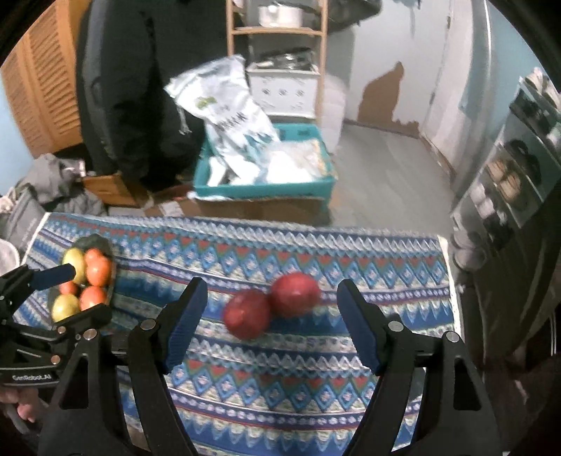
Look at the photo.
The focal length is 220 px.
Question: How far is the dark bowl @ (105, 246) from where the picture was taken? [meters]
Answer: 0.341 meters

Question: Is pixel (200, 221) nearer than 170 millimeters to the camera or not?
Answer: no

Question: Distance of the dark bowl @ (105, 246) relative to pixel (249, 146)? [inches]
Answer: 16.3 inches

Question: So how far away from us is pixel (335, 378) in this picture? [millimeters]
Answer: 253 millimeters

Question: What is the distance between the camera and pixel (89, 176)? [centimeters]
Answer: 77.2 centimeters

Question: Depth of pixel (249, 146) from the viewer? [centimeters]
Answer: 52.6 centimeters

